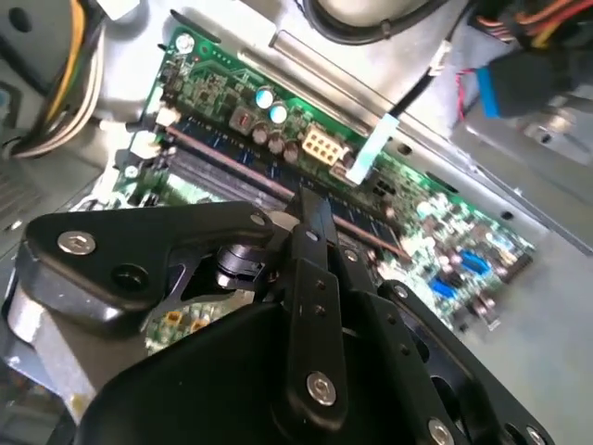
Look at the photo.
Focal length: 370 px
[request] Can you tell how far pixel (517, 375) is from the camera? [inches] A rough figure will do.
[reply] 8
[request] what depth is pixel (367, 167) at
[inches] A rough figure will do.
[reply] 7
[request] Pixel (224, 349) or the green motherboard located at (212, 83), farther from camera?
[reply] green motherboard located at (212, 83)
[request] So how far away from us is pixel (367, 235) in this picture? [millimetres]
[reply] 188
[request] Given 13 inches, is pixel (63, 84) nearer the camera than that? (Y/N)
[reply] Y
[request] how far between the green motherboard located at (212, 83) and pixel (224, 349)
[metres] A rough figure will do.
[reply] 0.14
